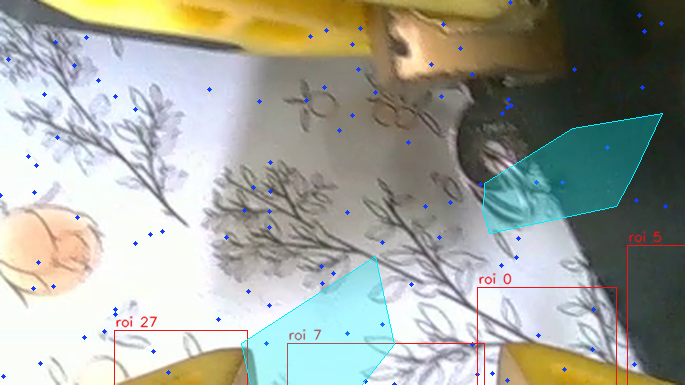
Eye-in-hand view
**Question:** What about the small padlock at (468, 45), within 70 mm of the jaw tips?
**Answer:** Yes.

